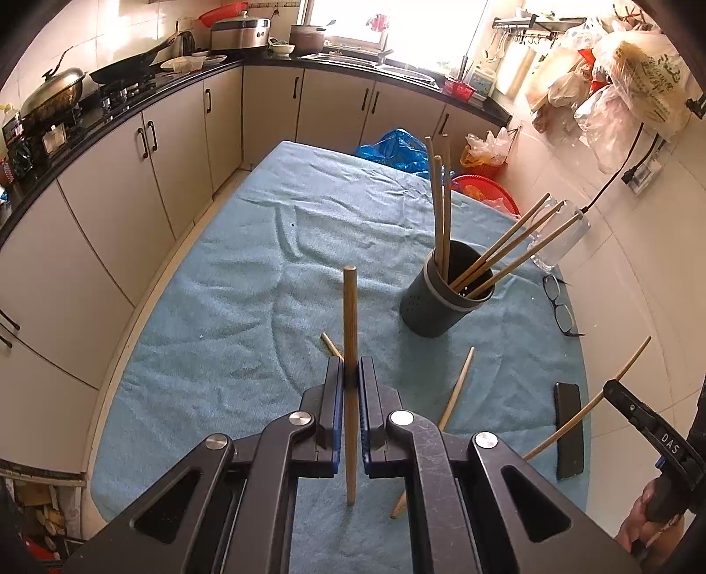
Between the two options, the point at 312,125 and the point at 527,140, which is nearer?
the point at 527,140

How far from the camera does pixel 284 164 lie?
476mm

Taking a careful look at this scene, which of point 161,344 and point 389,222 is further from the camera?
point 389,222

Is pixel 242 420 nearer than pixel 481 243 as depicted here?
Yes

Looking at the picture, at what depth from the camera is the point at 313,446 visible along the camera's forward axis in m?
0.068

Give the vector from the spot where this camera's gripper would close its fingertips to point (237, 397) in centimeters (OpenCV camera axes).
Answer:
(-11.6, 7.0, 11.5)

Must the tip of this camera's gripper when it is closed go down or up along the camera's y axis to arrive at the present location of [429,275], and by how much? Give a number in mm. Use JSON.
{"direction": "up", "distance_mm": 54}

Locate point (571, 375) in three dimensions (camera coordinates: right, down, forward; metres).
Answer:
(0.396, 0.145, 0.351)

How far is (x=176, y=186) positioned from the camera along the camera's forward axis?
37.83 inches

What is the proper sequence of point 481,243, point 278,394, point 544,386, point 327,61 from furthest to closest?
1. point 327,61
2. point 481,243
3. point 544,386
4. point 278,394

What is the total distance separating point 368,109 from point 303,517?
1521mm

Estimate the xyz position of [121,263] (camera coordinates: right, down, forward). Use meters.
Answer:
(-0.857, -0.114, 0.737)

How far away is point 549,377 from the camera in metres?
0.339

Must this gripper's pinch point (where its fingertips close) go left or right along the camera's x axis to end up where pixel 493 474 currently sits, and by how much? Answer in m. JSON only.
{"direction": "right", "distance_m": 0.034}

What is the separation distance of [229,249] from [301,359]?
181 millimetres

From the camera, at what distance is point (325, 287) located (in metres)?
0.341

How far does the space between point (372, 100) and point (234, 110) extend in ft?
2.480

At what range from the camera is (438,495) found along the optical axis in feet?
0.145

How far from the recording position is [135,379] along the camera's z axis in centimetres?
21.8

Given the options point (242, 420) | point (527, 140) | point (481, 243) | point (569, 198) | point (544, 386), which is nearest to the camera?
point (242, 420)

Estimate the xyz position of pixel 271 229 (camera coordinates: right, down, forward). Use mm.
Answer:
(-117, -95, 377)

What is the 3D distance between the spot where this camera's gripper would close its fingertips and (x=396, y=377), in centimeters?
18.4

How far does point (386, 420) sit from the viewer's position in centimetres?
7.5

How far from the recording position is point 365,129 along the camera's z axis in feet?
4.135

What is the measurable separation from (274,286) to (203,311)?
0.093 m

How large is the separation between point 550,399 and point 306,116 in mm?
1564

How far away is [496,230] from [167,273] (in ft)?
4.304
